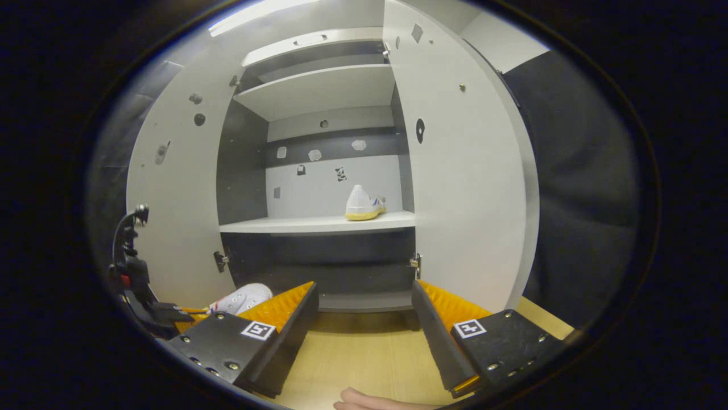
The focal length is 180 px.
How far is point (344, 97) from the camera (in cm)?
51.0
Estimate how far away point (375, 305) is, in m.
0.35
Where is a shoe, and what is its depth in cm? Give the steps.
Pixel: (365, 206)
Opposite edges: (348, 199), (378, 214)
Size in the image = √((378 − 348)² + (214 − 199)²) = 34 px
Real size ≈ 6.9 cm
Distance = focal length × real size ÷ size in the image = 180 × 6.9 ÷ 34 = 36.5 cm
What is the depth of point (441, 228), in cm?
21.4
